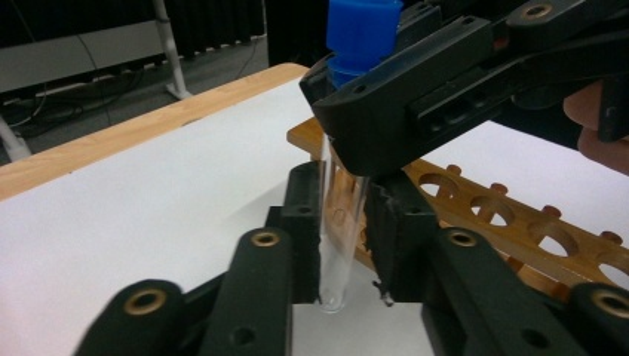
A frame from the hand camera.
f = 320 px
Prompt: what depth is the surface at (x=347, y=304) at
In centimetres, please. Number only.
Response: 22.1

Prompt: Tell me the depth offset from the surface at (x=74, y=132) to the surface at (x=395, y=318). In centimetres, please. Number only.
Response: -127.2

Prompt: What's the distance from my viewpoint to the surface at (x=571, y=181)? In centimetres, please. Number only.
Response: 32.8

